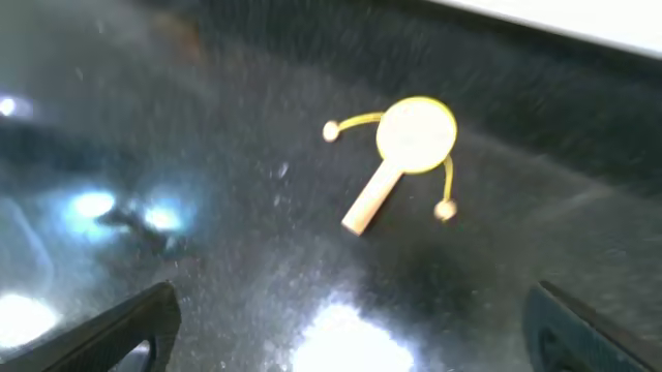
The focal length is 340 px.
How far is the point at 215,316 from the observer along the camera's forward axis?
0.783 ft

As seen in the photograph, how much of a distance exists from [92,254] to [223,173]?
0.133m

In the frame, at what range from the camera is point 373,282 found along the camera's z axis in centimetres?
21.7

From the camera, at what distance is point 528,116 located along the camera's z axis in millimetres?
215

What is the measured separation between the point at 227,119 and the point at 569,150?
24.2cm

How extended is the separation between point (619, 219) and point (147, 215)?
323 mm

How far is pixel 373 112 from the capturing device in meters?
0.243

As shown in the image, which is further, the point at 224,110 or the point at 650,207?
the point at 224,110

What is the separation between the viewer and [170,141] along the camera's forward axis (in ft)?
0.935

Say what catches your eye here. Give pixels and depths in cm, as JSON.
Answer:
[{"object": "glossy black counter", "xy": [207, 155], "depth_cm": 27.2}]

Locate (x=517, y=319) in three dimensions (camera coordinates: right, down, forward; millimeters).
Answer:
(108, 75, 193)

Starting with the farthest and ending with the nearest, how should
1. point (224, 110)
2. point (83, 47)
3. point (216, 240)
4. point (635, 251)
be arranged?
1. point (83, 47)
2. point (224, 110)
3. point (216, 240)
4. point (635, 251)

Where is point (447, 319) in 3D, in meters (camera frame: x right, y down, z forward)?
(0.071, 0.078, 0.202)

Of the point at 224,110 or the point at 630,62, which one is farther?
the point at 224,110

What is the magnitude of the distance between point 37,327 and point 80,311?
4.3 centimetres

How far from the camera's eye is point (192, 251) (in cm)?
25.5

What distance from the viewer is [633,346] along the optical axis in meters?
0.063

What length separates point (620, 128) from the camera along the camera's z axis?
201 mm
